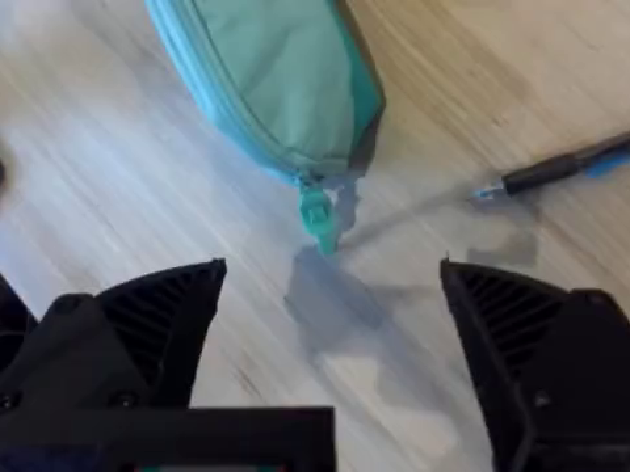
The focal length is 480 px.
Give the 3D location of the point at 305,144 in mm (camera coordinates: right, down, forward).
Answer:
(-4, -41, 216)

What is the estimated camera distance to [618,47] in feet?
0.73

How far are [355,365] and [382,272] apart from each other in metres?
0.06

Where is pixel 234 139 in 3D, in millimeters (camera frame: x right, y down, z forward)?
(-34, -41, 203)

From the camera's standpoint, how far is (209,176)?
312 millimetres

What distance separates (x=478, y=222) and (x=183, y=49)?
0.17 meters

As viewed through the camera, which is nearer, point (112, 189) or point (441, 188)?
point (441, 188)

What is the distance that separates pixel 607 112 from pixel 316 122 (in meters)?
0.14

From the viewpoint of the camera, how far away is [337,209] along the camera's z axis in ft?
0.93

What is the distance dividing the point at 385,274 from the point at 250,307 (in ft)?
0.31

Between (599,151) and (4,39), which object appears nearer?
(599,151)

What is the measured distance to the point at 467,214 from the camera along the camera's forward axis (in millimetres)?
258

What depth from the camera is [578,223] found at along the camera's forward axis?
9.41 inches

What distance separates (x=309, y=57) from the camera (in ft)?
0.72

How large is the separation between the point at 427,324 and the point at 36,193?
0.30 meters

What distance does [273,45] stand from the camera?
8.21 inches

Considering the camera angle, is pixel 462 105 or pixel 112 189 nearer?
pixel 462 105

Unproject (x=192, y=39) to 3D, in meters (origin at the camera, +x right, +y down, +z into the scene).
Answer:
(-0.049, -0.079, 0.194)

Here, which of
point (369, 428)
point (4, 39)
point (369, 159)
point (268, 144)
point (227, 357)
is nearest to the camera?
point (268, 144)

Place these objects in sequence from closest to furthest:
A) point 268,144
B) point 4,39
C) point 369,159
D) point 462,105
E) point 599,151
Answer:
1. point 268,144
2. point 599,151
3. point 462,105
4. point 369,159
5. point 4,39

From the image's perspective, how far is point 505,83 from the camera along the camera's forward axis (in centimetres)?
24.3

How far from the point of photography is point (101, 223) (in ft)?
1.14

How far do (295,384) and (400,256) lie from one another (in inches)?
4.32
